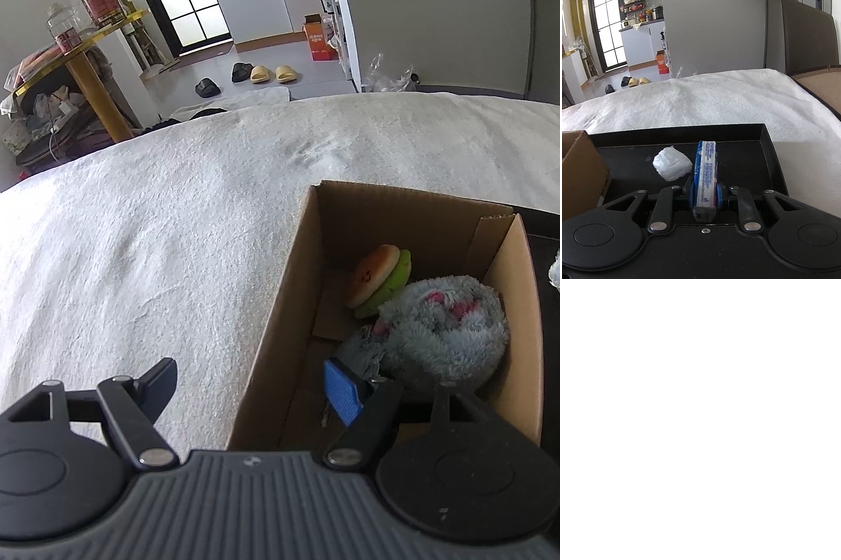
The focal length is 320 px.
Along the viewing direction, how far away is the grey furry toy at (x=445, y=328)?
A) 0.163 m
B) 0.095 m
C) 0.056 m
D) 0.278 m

A

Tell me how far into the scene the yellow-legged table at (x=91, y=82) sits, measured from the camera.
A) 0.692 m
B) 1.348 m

A

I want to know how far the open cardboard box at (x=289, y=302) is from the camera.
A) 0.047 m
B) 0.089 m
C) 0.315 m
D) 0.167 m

D

